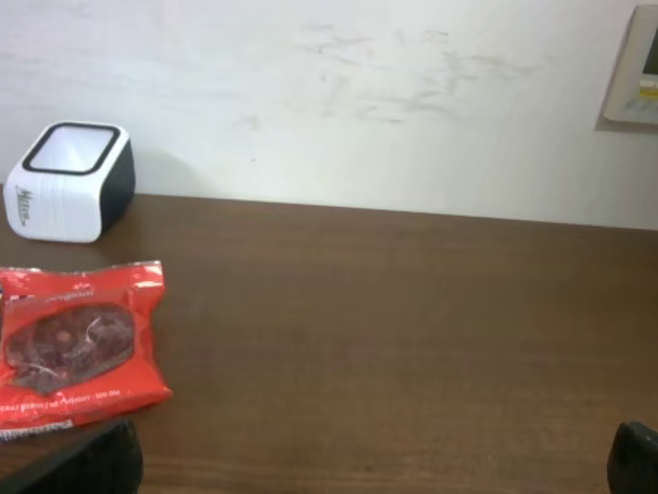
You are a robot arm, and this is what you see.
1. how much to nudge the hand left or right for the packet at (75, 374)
left 0.181 m
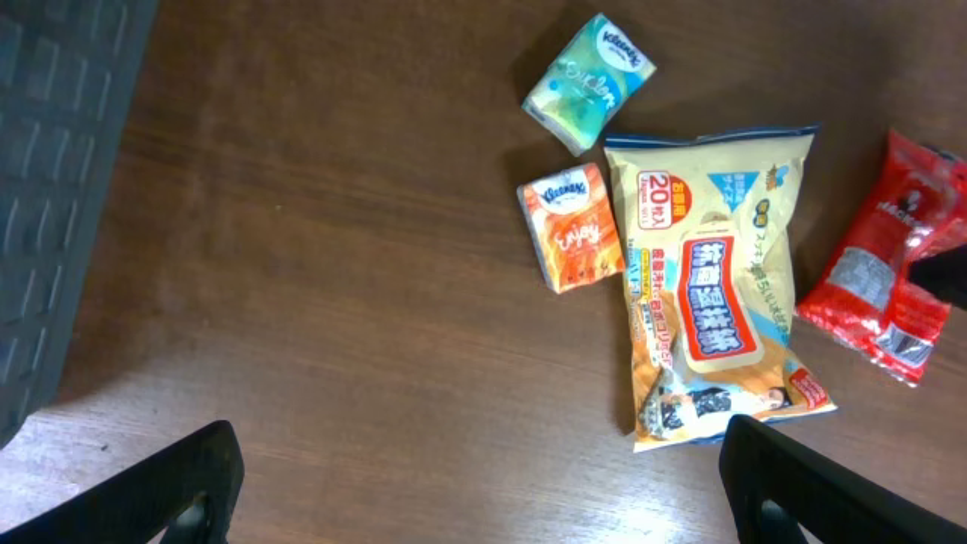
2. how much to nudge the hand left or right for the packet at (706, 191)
right 0.144 m
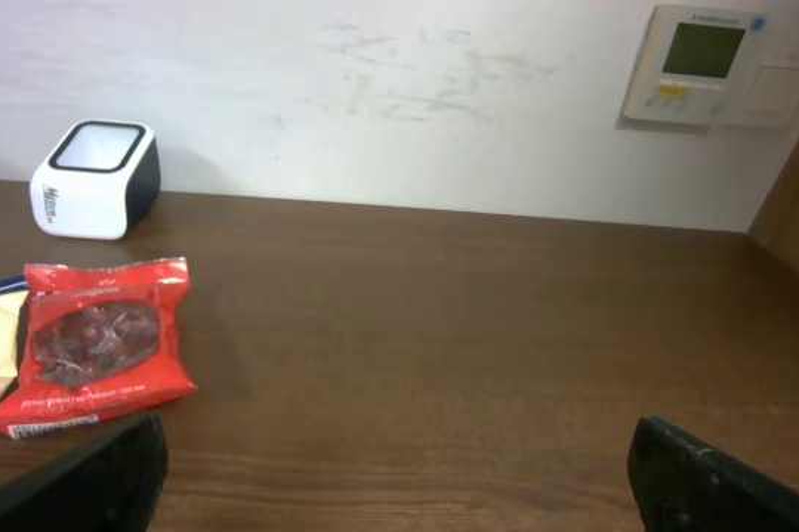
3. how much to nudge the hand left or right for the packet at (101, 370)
left 0.181 m
